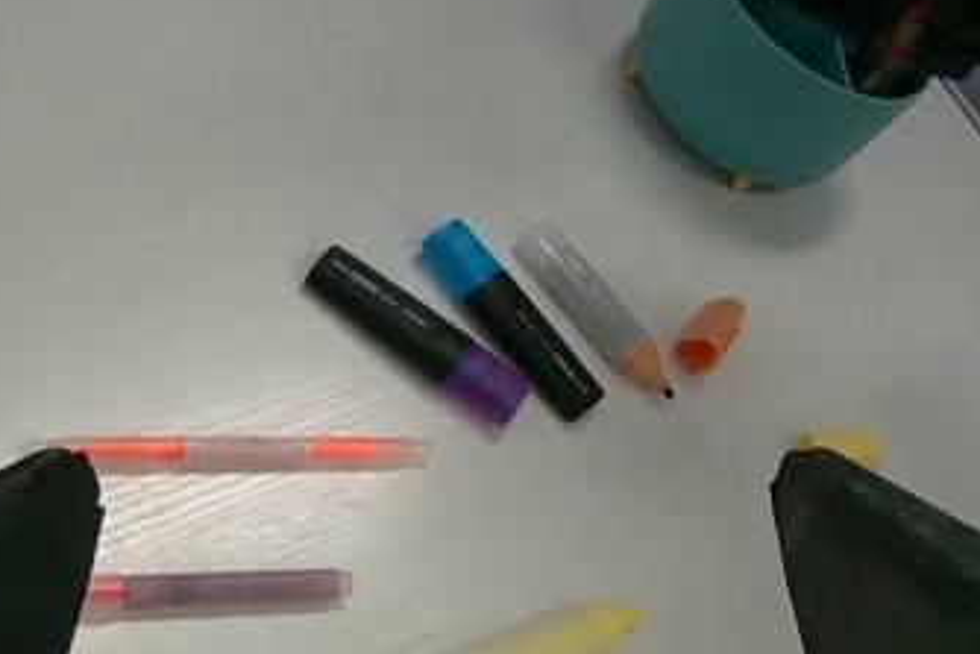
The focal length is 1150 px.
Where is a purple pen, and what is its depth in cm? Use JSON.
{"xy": [218, 588], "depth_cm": 39.3}
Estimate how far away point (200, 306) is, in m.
0.454
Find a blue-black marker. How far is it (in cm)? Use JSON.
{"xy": [512, 318], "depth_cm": 50.4}
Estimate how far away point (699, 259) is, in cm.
59.8
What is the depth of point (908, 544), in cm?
10.7
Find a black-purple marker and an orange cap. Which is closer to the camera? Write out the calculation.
Black-purple marker: at (418, 335), depth ~ 47.6 cm
Orange cap: at (708, 332), depth ~ 54.9 cm
Comparison: 47.6 < 54.9
Closer: black-purple marker
